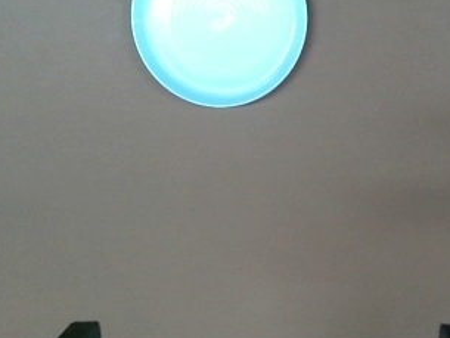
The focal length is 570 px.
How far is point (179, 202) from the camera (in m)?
0.649
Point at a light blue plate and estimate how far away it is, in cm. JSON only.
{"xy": [217, 5], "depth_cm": 60.3}
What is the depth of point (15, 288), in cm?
67.6
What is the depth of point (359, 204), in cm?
64.0
